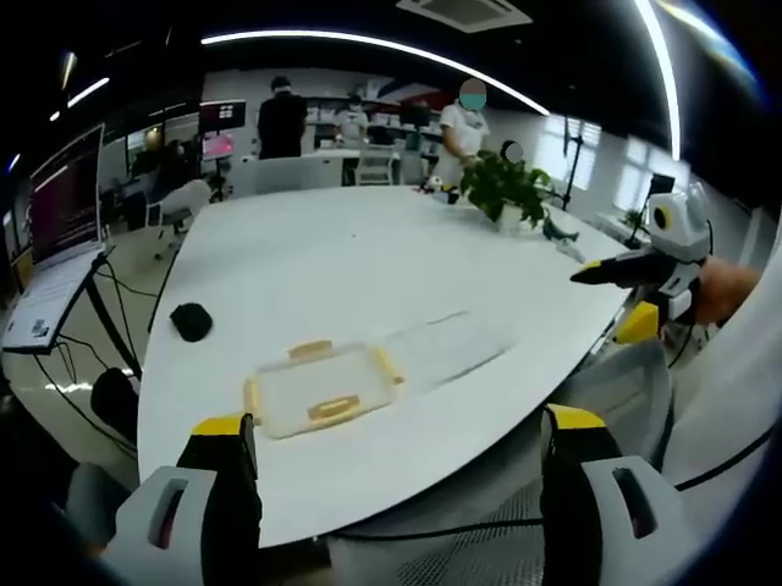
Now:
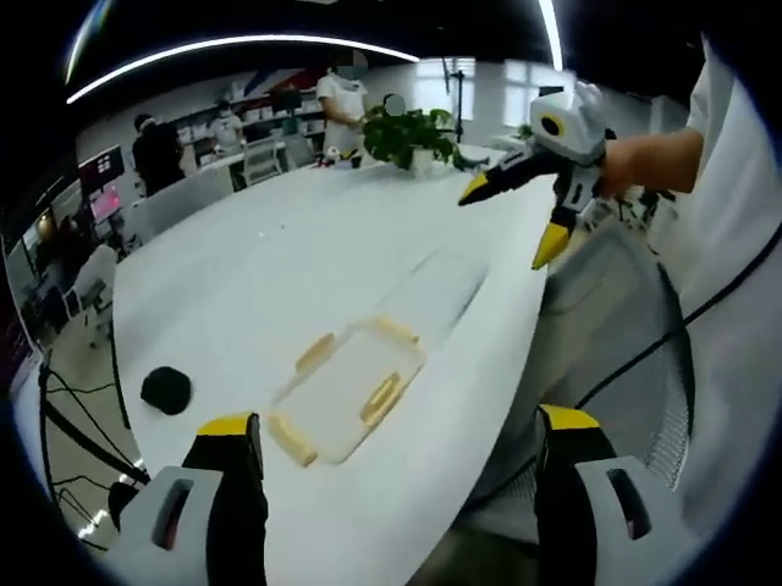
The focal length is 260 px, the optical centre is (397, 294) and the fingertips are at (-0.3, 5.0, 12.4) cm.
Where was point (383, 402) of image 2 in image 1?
[334, 413]
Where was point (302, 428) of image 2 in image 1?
[264, 398]
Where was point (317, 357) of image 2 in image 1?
[310, 355]
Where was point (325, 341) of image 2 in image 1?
[320, 345]
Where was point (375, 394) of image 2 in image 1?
[328, 403]
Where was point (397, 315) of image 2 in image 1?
[395, 354]
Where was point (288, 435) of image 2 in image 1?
[253, 398]
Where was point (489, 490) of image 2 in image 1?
[364, 533]
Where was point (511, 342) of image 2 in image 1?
[485, 423]
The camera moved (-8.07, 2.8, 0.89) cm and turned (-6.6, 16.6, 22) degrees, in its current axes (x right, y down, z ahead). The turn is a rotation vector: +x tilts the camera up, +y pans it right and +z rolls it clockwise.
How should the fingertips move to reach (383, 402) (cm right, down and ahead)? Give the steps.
Same point in image 1: (334, 413)
Lens distortion: small
Without the rotation = (334, 413) rotated by (6.6, -16.6, -22) degrees = (302, 418)
Parallax in x = 302 - 383 = -81 px
Pixels from centre = 302 - 397 = -95 px
Depth = (focal length × move right - pixels from centre × move ahead) / parallax = (260 × (-8.07) - (-95) × 0.89) / (-81) = (-2098.2 - (-84.55)) / (-81) = -2013.65 / (-81) = 24.9 cm
Right of the camera ≈ -1.5 cm
Down from the camera ≈ 11.0 cm
From the fingertips = (right, down, depth) - fingertips = (-1.5, 11.0, 24.9) - (-0.3, 5.0, 12.4) = (-1.2, 6.0, 12.5) cm
Is that point where the fingertips would close? no
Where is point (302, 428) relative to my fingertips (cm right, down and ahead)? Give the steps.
Same point in image 1: (264, 398)
Lens distortion: noticeable, but triangulation still works here
Without the rotation = (264, 398) rotated by (6.6, -16.6, -22) degrees = (218, 443)
Parallax in x = 218 - 302 = -84 px
Pixels from centre = 218 - 397 = -179 px
Depth = (focal length × move right - pixels from centre × move ahead) / parallax = (260 × (-8.07) - (-179) × 0.89) / (-84) = (-2098.2 - (-159.31)) / (-84) = -1938.89 / (-84) = 23.1 cm
Right of the camera ≈ -9.9 cm
Down from the camera ≈ 13.9 cm
From the fingertips = (right, down, depth) - fingertips = (-9.9, 13.9, 23.1) - (-0.3, 5.0, 12.4) = (-9.6, 8.9, 10.7) cm
Is that point where the fingertips would close? no
